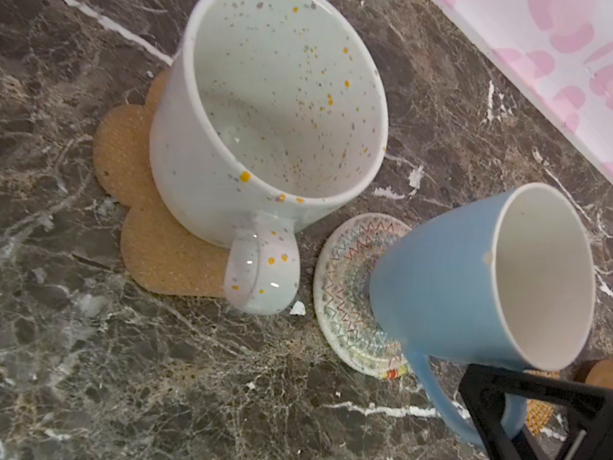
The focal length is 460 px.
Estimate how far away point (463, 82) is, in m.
0.403
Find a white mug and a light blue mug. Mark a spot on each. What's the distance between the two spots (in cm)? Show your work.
White mug: at (270, 117), depth ≈ 26.3 cm
Light blue mug: at (484, 285), depth ≈ 19.6 cm
Gap across the image ≈ 13.8 cm
Depth gap = 26.3 − 19.6 = 6.7 cm
Straight-line distance = √(gap across the image² + depth gap²) = √(13.8² + 6.7²) = 15.3 cm
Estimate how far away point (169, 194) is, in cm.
21.0
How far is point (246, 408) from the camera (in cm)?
25.5
